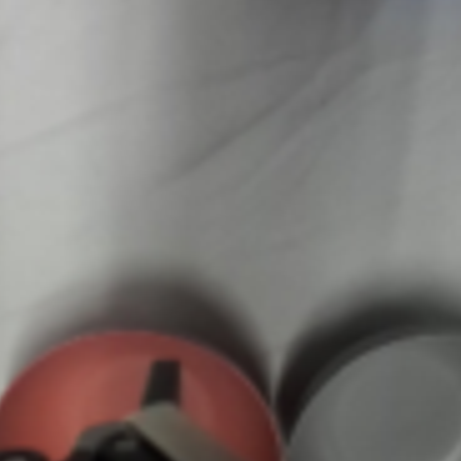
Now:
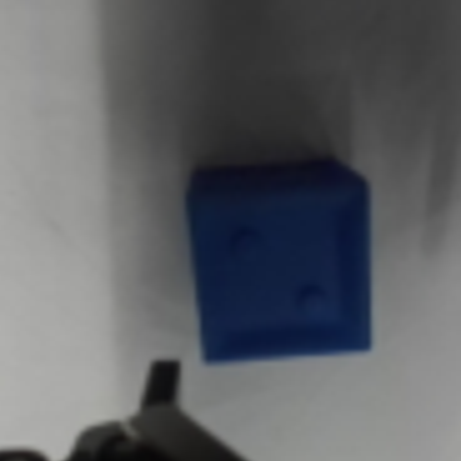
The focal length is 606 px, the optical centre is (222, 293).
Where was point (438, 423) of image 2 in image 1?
out of view
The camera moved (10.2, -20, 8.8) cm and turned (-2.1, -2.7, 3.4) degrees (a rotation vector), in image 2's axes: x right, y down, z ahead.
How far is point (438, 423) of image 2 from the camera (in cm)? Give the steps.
Match in image 1: out of view, so can't triangulate
Depth ≈ 25.6 cm
